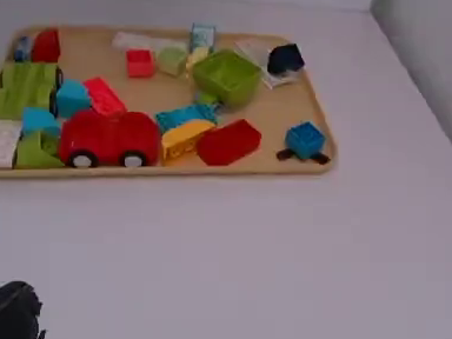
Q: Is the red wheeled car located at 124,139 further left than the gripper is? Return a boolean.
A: true
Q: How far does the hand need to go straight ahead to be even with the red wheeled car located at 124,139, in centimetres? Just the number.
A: 33.7
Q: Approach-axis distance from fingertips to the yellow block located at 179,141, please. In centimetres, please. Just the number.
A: 34.5
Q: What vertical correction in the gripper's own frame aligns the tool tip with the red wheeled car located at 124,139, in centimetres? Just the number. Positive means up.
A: -12.9
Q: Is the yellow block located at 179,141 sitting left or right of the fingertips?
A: left
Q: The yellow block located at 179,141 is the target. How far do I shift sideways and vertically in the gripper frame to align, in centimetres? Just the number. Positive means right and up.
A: (-8.1, -13.5)
